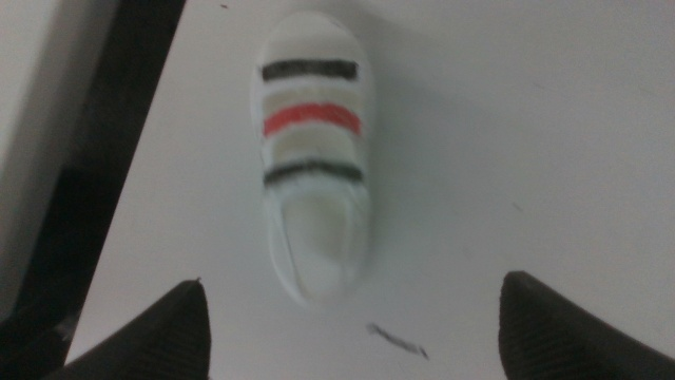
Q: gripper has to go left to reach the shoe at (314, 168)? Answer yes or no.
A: yes
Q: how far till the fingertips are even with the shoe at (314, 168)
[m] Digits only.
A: 0.080
